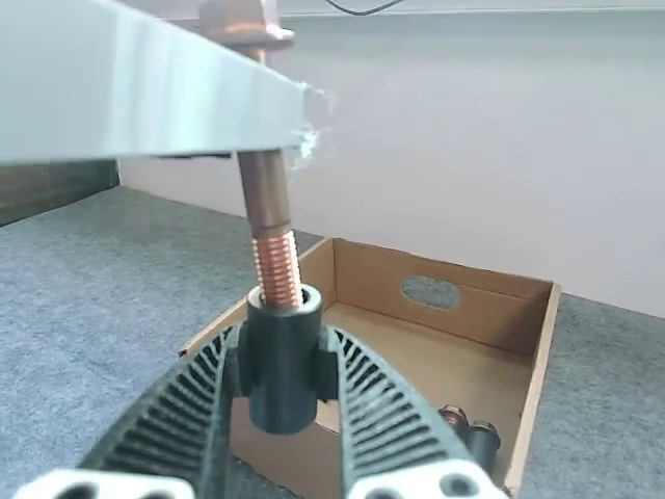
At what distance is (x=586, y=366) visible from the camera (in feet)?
1.132

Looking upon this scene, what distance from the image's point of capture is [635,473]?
10.32 inches

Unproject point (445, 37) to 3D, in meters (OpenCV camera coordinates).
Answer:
(0.089, -0.178, 0.398)

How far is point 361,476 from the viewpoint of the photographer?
77mm

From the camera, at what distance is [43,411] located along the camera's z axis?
320mm

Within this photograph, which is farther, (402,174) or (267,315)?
(402,174)

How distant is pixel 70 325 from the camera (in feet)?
1.361

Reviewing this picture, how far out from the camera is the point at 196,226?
2.046 ft

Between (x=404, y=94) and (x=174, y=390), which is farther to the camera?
(x=404, y=94)

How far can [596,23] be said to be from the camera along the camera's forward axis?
339 millimetres

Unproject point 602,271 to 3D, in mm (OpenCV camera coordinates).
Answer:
(228, 19, 410)

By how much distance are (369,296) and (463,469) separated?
32.4 cm

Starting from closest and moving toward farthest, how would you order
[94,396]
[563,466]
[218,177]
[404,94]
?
[563,466], [94,396], [404,94], [218,177]

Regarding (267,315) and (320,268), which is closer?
(267,315)

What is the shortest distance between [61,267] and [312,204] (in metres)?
0.284

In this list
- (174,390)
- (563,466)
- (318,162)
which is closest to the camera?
(174,390)

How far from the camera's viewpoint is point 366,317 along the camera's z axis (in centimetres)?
39.8

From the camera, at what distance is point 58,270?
1.675 ft

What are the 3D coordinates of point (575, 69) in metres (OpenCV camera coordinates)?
(0.179, -0.138, 0.359)

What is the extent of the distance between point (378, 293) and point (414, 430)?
0.308m

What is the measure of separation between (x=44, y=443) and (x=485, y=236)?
385 millimetres

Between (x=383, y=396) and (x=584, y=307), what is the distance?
0.379 m

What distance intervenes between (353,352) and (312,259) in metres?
0.261
